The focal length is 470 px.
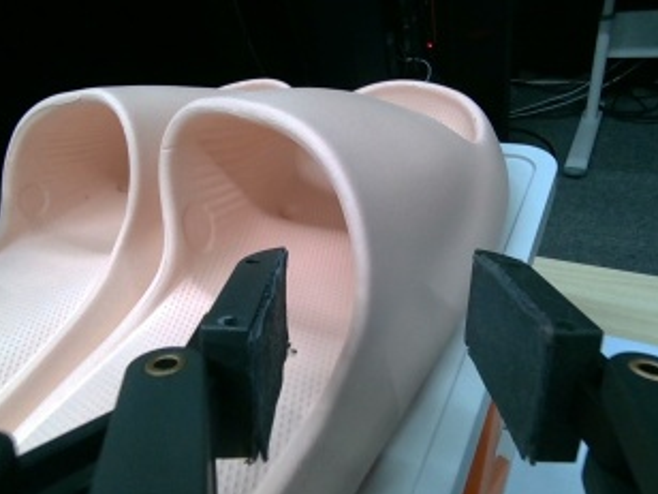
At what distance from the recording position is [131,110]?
0.169 metres

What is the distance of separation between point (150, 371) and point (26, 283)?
0.499ft

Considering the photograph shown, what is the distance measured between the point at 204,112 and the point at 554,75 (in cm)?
228.5

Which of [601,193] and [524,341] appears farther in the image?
[601,193]

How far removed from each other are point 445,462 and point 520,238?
0.317 feet

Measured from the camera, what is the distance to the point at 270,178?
0.649 feet

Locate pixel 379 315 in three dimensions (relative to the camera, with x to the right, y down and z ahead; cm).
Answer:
(1.3, 1.8, 12.0)

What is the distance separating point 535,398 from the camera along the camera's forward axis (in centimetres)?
7.3

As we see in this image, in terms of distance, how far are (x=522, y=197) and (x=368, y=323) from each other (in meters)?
0.122

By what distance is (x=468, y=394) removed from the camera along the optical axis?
0.136 m

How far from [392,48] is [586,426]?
1.691m

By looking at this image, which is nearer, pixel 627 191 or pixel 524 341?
pixel 524 341

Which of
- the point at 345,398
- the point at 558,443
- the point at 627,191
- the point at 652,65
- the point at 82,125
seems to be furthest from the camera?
the point at 652,65

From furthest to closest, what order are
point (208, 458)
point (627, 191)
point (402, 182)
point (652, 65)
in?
point (652, 65), point (627, 191), point (402, 182), point (208, 458)

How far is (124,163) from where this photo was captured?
0.237 meters

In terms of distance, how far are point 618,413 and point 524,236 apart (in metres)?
0.132

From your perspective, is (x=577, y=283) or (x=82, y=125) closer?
(x=82, y=125)

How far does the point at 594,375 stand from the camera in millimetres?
70

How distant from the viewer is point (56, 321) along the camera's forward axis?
16.3 cm

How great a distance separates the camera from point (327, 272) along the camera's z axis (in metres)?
0.169

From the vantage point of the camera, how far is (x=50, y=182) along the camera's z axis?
0.722ft

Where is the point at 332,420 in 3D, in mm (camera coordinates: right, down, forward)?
(1, 41, 110)

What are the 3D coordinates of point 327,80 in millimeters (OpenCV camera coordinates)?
(-3, -579, 1614)
